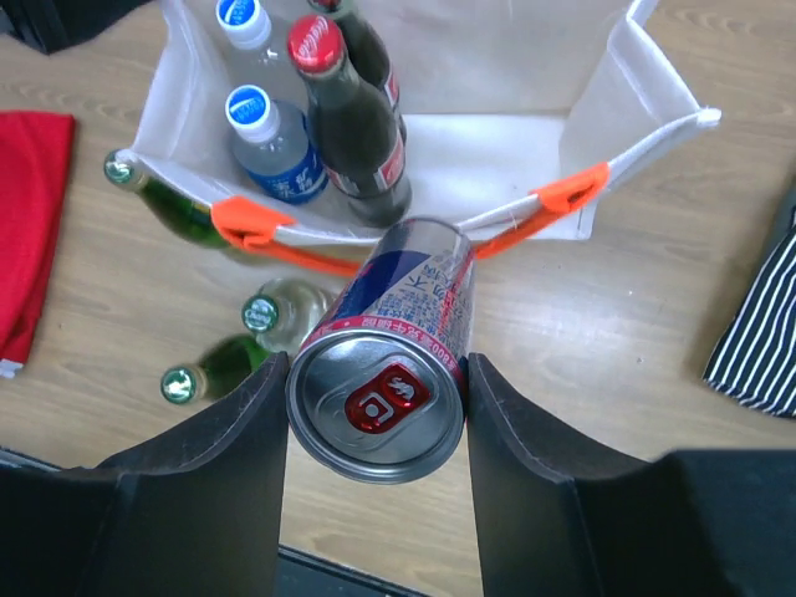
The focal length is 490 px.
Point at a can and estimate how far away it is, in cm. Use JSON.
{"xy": [377, 379], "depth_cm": 13.1}
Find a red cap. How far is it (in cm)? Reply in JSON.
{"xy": [316, 44], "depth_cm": 22.9}
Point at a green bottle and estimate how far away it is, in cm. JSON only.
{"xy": [180, 214], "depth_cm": 40.3}
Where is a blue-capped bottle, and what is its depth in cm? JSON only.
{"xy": [271, 148], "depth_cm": 33.5}
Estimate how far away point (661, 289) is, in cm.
48.5
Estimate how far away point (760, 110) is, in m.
0.488
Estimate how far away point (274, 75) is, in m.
0.354
